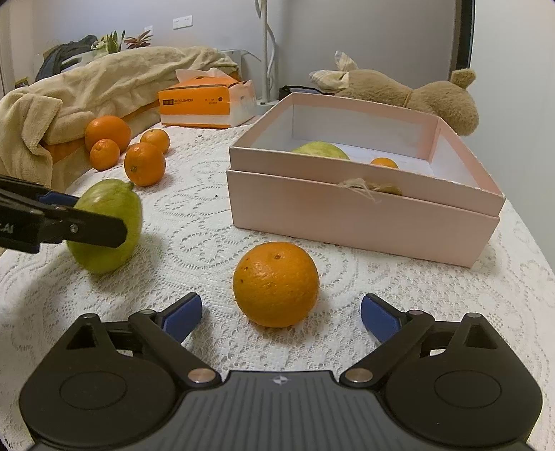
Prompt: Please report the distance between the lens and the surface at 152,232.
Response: about 20.5 centimeters

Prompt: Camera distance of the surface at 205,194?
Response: about 24.8 centimeters

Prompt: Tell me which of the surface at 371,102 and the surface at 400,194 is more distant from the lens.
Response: the surface at 371,102

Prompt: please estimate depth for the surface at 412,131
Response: about 29.7 centimeters

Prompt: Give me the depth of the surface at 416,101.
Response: about 30.1 centimeters

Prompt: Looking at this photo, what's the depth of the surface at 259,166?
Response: about 17.2 centimeters

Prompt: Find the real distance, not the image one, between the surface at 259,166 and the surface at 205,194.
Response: about 9.6 centimeters

